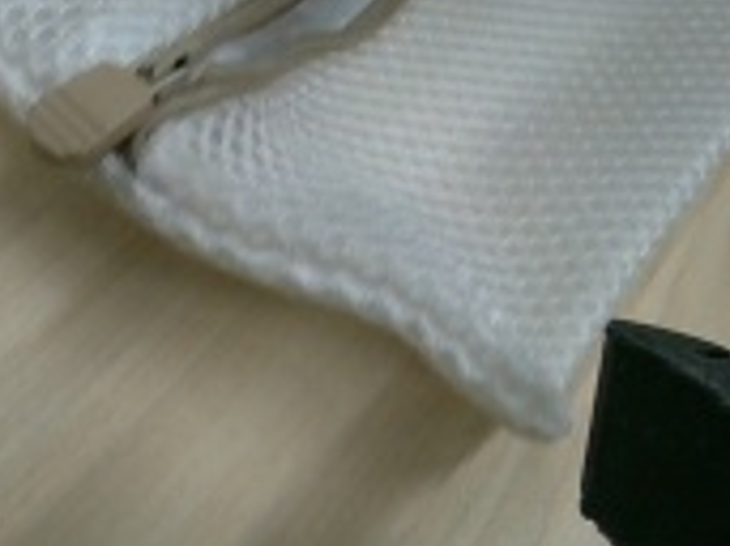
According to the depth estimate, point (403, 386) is 14.2 cm from the camera.
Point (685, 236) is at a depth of 17.3 cm.
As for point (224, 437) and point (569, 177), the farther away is point (569, 177).
